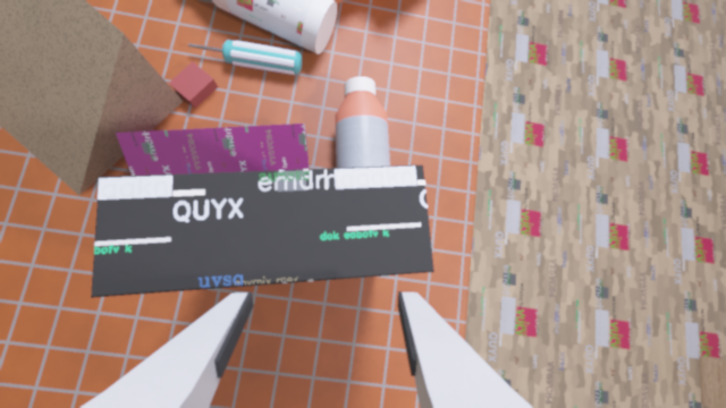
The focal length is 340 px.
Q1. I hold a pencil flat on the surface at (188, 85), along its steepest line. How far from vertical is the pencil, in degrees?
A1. About 90 degrees.

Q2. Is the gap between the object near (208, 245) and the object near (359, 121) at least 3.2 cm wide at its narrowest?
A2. No.

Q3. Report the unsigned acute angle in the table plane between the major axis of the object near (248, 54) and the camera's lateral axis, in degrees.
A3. About 7 degrees.

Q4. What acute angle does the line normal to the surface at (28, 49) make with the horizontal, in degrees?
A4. About 51 degrees.

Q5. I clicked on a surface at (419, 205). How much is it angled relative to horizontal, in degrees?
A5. About 0 degrees.

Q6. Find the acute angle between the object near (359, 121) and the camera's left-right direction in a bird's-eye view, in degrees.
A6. About 87 degrees.

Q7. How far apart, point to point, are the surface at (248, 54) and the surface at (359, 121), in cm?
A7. About 13.2 cm.

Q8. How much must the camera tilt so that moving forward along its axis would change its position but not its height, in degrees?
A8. About 78 degrees.

